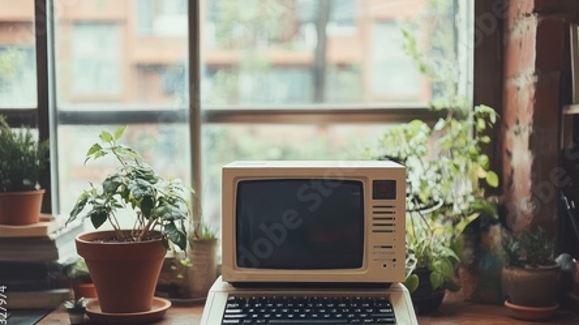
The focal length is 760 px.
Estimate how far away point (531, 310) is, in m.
1.763
